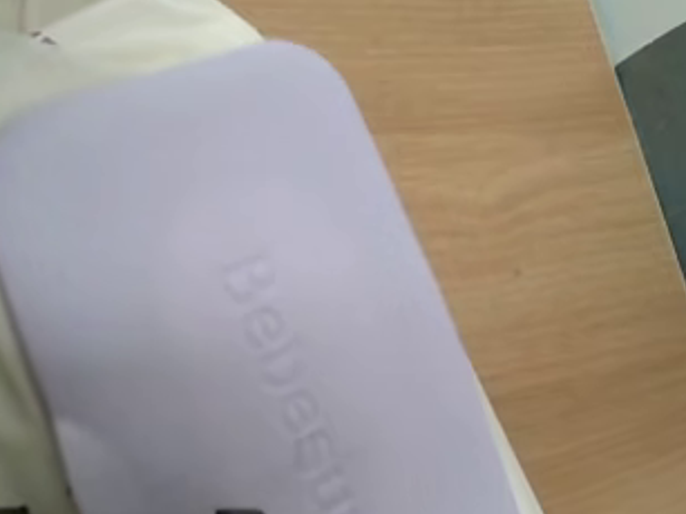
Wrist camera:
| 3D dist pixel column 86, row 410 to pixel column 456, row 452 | 7.1 cm |
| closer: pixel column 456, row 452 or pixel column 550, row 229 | Pixel column 456, row 452 |
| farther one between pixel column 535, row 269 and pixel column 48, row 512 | Pixel column 535, row 269 |
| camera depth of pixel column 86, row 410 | 12.1 cm |
